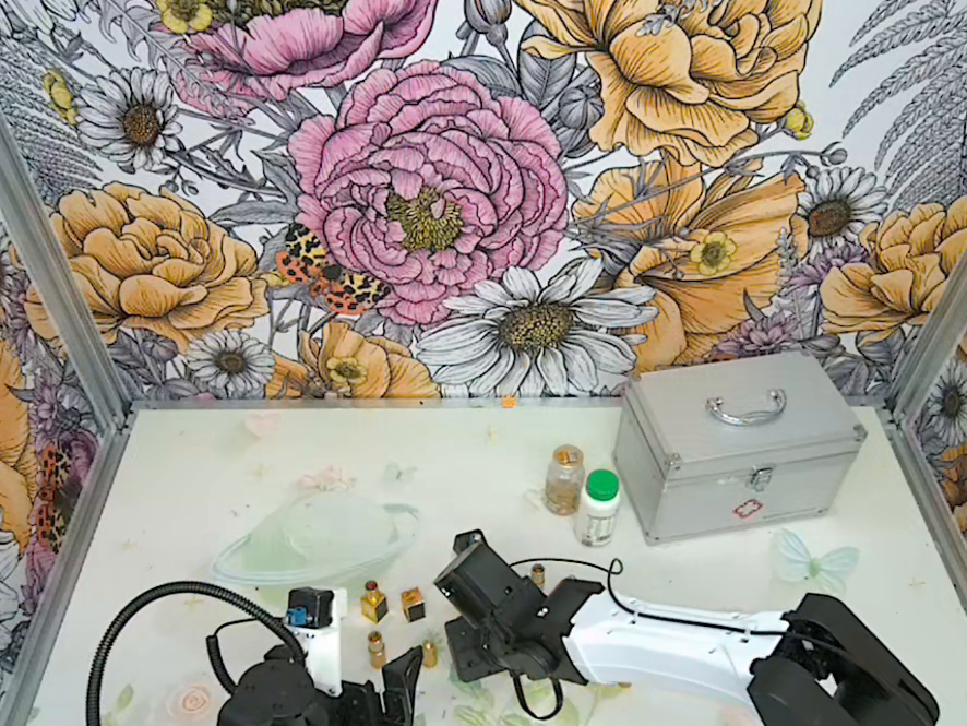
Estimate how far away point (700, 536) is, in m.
1.10
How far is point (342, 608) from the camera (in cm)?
72.1
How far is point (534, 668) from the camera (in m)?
0.69
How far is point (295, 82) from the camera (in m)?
0.91
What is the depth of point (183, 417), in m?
1.25
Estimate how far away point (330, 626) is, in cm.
71.1
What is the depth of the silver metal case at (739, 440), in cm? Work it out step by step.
Real span ~ 21.7 cm
Edges: (726, 357), (752, 524)
Span in pixels = sqrt((752 - 726)**2 + (524 - 357)**2) = 169 px
Focal length ~ 830 px
Depth = focal length * real span / span in pixels = 830 * 21.7 / 169 = 106.6 cm
